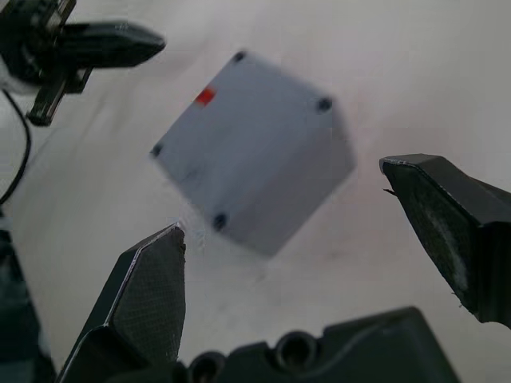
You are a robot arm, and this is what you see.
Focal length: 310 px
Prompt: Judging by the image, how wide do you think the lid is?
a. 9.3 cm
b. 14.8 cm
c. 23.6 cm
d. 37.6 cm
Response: a

